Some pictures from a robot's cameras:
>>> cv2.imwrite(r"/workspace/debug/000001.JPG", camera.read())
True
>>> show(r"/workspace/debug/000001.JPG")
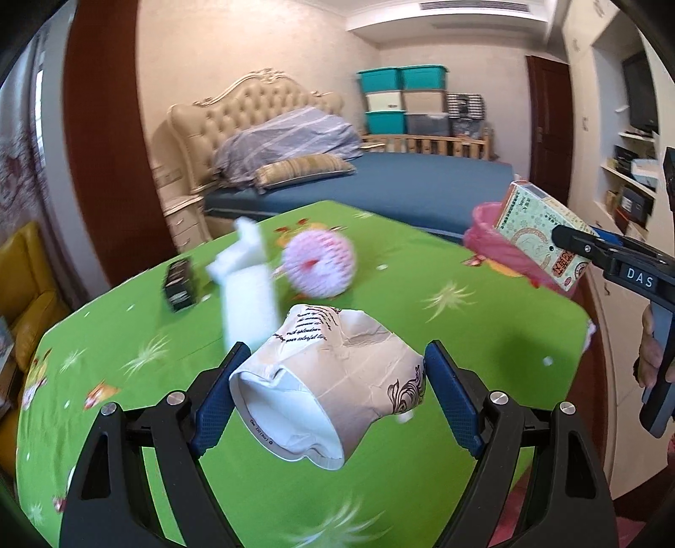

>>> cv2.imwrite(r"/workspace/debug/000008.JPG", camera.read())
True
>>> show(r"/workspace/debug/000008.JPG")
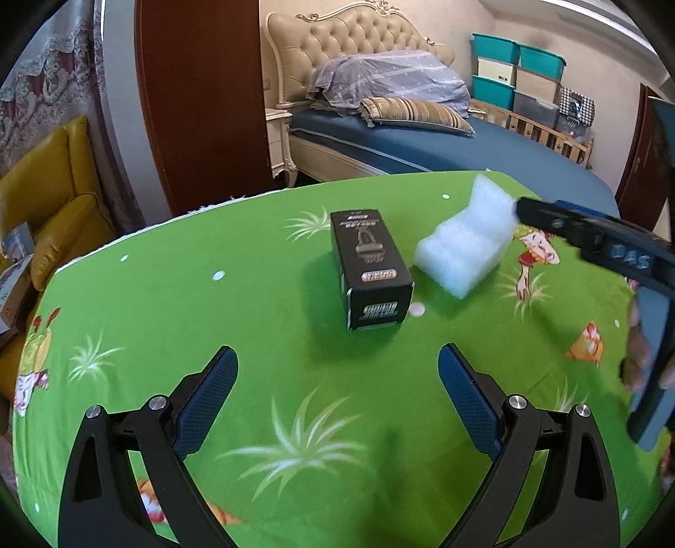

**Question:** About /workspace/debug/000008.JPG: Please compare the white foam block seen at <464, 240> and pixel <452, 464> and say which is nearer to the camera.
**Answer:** Pixel <452, 464> is closer to the camera.

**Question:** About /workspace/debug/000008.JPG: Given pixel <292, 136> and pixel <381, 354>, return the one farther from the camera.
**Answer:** Looks like pixel <292, 136>.

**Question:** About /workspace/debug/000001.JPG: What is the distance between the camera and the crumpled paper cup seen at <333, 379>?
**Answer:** I'd estimate 3.2 in.

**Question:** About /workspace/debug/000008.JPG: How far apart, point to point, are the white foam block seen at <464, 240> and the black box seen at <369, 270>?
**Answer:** Estimated: 3.5 in.

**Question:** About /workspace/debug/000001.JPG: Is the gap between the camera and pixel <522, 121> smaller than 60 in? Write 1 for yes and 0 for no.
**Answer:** 0

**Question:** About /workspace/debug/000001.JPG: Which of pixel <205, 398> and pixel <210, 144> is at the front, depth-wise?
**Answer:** Pixel <205, 398>, I think.

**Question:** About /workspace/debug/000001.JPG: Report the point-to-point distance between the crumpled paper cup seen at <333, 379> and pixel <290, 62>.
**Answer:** Somewhere around 119.3 in.

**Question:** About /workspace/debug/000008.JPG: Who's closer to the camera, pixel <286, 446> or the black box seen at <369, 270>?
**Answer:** Pretty sure it's pixel <286, 446>.

